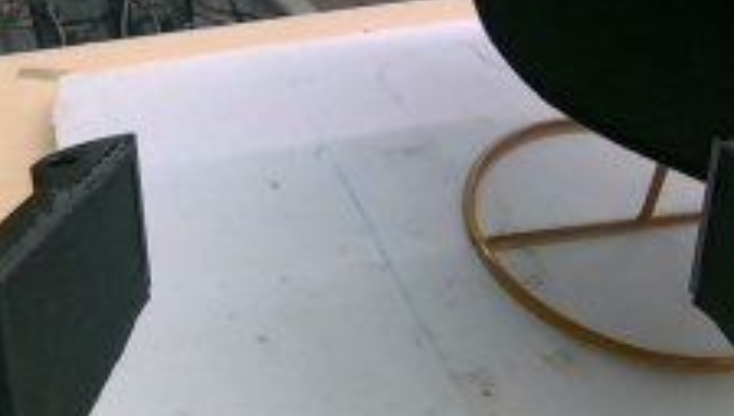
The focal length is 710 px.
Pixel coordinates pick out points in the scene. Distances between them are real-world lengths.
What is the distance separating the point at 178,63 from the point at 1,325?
0.383 m

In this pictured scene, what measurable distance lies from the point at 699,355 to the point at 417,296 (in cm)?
10.9

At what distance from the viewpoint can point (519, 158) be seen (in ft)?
1.202

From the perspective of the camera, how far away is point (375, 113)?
0.395 metres

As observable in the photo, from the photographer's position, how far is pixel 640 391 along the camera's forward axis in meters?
0.266

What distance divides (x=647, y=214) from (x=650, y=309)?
0.173 feet

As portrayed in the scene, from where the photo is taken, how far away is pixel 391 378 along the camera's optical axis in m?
0.266

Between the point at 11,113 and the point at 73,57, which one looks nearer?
the point at 11,113

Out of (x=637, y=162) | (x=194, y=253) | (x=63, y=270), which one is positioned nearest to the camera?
(x=63, y=270)

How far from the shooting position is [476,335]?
0.281m

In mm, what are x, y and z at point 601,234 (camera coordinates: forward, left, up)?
(327, -106, -11)

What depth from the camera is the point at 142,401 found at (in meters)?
0.255

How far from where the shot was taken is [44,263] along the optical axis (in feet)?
0.236

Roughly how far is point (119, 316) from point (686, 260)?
282 millimetres

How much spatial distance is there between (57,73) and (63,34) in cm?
110.4

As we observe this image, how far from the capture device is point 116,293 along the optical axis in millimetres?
90

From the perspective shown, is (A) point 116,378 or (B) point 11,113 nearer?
(A) point 116,378

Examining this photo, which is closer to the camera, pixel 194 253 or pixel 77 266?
pixel 77 266

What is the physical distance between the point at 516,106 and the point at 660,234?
11.3cm

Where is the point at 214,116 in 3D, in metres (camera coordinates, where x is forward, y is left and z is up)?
(0.386, 0.083, 0.051)

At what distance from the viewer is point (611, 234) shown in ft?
1.073

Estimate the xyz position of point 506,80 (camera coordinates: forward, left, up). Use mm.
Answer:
(425, -84, 77)

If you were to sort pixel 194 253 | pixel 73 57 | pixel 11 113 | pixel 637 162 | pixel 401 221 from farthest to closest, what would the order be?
1. pixel 73 57
2. pixel 11 113
3. pixel 637 162
4. pixel 401 221
5. pixel 194 253
